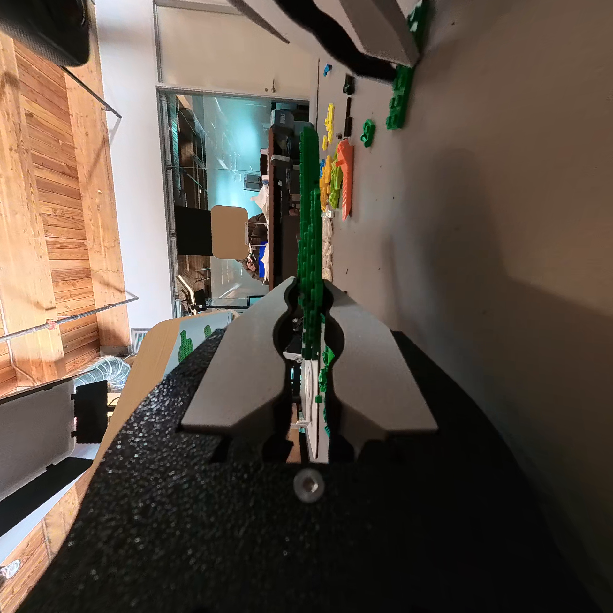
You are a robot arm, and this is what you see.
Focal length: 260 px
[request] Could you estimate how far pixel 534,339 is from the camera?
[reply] around 2.6 in
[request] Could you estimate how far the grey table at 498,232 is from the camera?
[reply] around 3.0 in
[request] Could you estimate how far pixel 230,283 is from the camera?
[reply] around 157.8 in
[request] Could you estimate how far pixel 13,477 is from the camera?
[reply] around 21.7 in
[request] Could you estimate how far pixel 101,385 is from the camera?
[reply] around 28.1 in
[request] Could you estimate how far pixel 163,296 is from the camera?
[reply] around 152.0 in
